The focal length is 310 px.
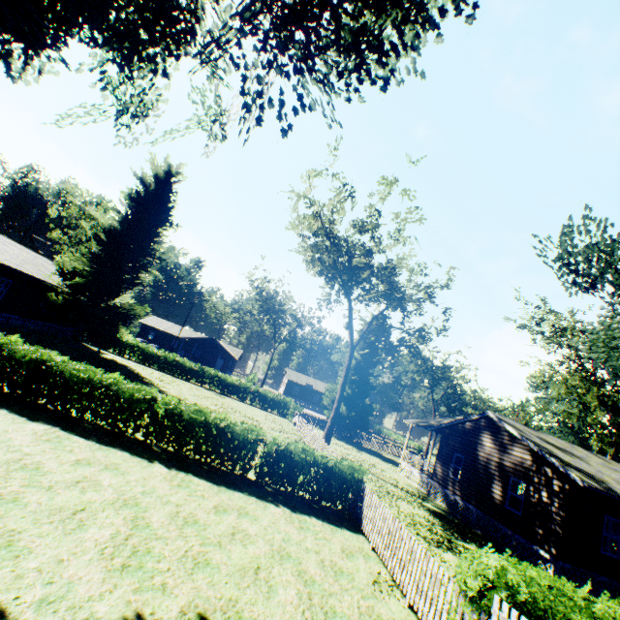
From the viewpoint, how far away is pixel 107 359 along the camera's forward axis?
28.1 metres

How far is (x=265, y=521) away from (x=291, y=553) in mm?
1450

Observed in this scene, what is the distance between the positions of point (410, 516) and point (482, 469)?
6.57m

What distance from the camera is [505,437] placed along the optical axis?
18297mm

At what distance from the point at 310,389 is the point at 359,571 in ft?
207

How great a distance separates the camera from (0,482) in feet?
21.2

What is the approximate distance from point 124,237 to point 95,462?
83.9 ft

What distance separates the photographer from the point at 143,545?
6.23 m

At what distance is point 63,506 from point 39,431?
13.8 ft

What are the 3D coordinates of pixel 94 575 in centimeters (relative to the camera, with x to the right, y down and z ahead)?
(-355, 438, 510)

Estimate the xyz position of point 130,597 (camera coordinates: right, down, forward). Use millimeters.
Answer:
(-2876, 4597, 4961)

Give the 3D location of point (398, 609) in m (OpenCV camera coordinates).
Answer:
(2.11, 7.14, 7.39)

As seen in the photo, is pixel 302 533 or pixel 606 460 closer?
pixel 302 533

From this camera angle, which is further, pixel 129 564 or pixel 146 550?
pixel 146 550

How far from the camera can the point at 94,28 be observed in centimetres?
862

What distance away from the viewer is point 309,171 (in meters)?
23.4

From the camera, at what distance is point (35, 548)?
5184 mm

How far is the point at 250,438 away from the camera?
11.9 metres

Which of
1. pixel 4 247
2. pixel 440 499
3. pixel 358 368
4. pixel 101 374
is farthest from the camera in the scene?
pixel 358 368

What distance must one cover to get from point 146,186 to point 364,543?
33.4m

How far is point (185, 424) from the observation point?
11656 millimetres

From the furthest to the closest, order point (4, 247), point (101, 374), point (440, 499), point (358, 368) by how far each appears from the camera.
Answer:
point (358, 368)
point (4, 247)
point (440, 499)
point (101, 374)

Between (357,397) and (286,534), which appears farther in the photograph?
(357,397)
